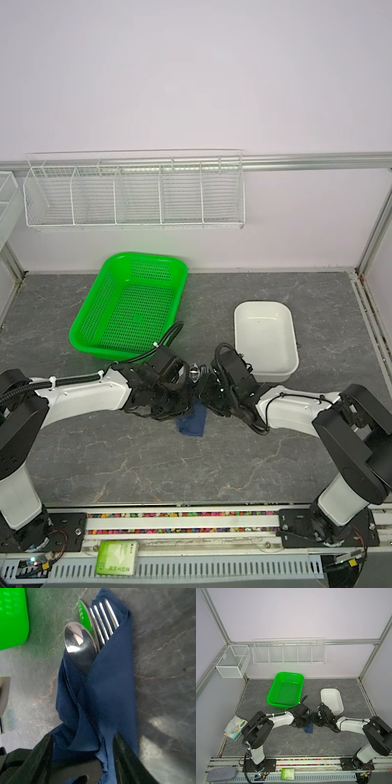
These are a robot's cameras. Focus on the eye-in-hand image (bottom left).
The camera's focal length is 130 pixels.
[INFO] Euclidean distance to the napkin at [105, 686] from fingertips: 42 mm
